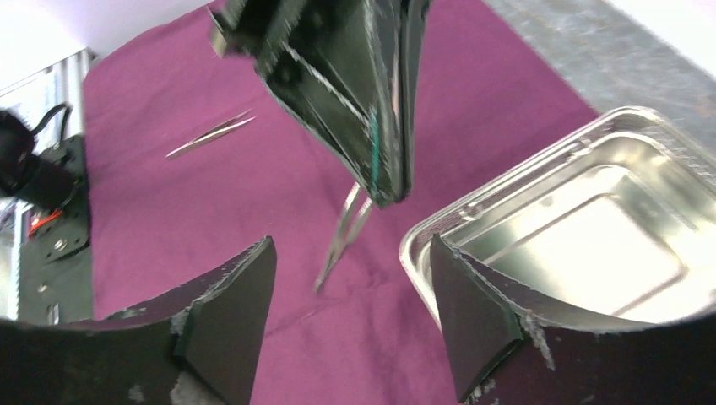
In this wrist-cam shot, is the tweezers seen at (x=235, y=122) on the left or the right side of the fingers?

left

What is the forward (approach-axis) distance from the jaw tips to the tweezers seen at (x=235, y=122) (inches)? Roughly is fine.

around 12 inches

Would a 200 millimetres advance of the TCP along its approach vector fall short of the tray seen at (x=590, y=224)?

no

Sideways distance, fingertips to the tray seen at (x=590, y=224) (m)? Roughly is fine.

0.22 metres to the right

